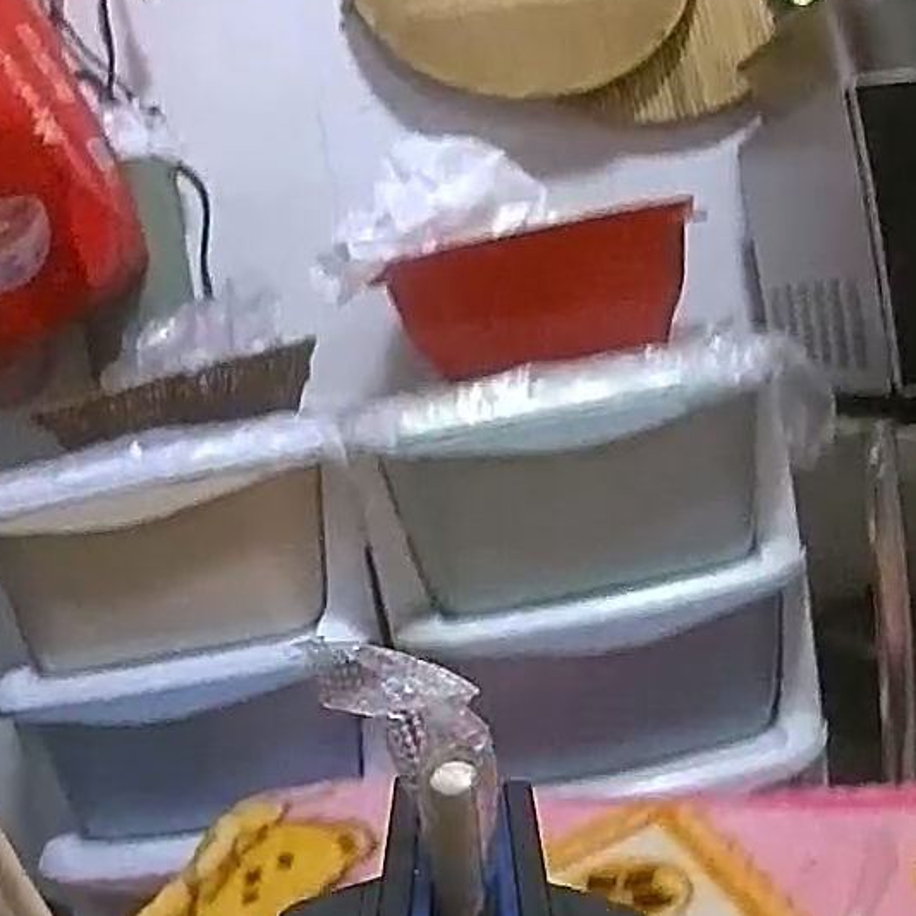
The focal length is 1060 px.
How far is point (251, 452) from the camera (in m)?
0.81
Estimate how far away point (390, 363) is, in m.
1.11
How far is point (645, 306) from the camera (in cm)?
84.8
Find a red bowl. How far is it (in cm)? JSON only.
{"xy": [578, 282], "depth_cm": 81.2}
